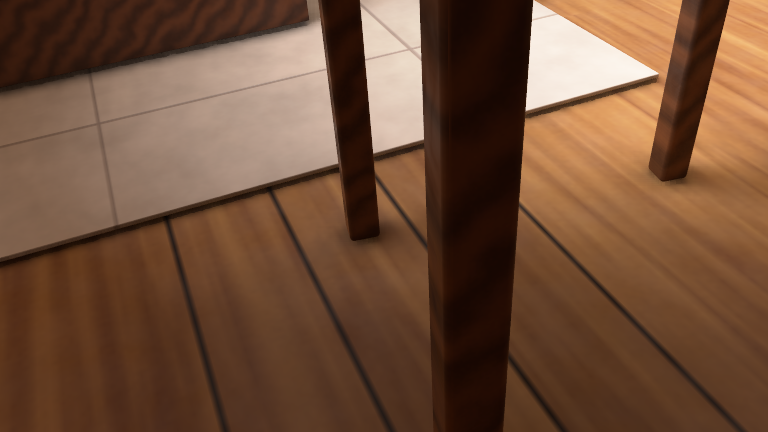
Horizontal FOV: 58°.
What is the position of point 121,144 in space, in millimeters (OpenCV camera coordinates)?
(-364, -99, 968)

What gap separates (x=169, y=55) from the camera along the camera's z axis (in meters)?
1.193

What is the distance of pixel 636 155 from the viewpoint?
0.889 meters

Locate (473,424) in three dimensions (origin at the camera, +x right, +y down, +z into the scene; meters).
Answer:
(0.050, 0.116, 0.387)

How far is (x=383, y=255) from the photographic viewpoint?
0.768 metres

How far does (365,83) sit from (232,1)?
61.0 centimetres

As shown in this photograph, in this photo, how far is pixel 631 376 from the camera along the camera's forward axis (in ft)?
2.029

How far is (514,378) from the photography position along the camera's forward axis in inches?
24.60

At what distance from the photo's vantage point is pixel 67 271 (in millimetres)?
780

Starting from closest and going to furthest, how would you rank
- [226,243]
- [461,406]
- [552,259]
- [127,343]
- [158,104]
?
[461,406] < [127,343] < [552,259] < [226,243] < [158,104]

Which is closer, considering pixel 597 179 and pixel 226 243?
pixel 226 243

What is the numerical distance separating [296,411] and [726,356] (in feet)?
1.275

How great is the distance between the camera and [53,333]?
0.706 meters

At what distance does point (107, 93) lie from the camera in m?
1.095

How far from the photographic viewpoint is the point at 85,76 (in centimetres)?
114.9

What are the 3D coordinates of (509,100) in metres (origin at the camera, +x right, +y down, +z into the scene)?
(0.048, -0.044, 0.266)

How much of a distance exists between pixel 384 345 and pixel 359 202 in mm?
167

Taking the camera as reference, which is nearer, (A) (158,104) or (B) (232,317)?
(B) (232,317)

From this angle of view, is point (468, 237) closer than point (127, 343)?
Yes

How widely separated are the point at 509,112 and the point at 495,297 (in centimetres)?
9.9

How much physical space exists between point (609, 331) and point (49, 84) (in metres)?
0.949

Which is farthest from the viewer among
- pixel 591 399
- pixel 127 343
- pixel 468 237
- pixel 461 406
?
pixel 127 343

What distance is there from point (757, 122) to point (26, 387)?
0.924 meters
